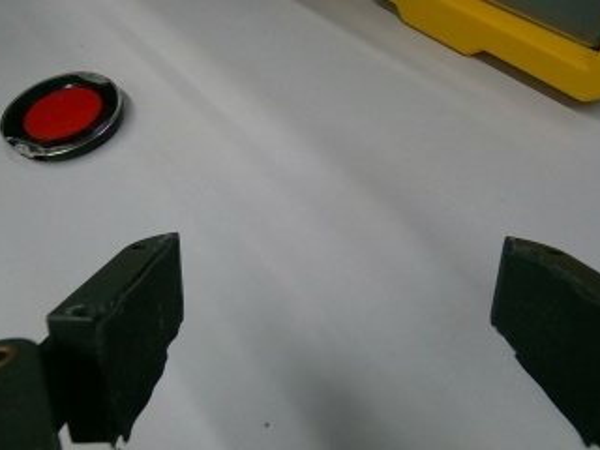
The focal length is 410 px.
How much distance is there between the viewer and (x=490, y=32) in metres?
0.22

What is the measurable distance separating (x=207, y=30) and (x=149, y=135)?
96mm

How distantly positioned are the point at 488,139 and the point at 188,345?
16.5 cm

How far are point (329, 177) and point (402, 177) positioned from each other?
0.03 metres

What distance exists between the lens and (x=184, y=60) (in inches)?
9.76

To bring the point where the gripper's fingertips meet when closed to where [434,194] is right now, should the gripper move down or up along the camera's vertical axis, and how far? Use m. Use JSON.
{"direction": "up", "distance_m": 0.020}

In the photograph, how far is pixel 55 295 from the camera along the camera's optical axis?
0.541 feet

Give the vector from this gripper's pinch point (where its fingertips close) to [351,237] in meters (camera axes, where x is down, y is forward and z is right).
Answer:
(-0.001, 0.060, 0.014)

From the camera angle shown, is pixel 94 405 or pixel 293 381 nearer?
pixel 94 405

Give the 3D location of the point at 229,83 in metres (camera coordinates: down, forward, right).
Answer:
(-0.081, 0.233, -0.040)

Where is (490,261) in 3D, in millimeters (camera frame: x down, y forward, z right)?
(15, 162, 76)

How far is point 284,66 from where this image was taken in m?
0.24

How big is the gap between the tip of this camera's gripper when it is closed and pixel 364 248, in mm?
59

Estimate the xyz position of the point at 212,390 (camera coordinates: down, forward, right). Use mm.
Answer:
(58, 141, -30)

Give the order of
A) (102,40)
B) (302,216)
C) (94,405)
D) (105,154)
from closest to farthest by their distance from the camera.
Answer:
(94,405) → (302,216) → (105,154) → (102,40)

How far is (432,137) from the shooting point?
201 mm

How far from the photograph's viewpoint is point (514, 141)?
19.6cm

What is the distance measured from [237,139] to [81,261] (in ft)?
0.30

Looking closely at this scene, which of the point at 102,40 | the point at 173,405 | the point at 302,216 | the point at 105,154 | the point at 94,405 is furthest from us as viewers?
the point at 102,40

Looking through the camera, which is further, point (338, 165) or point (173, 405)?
point (338, 165)

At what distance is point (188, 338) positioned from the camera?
0.15 meters

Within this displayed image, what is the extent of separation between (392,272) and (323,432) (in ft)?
0.21

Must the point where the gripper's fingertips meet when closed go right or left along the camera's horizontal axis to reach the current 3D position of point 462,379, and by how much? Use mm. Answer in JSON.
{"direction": "right", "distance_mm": 47}

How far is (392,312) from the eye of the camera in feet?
0.50

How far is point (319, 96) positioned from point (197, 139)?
0.228 ft

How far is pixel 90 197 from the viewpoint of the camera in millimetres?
192

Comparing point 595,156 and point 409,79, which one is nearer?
point 595,156
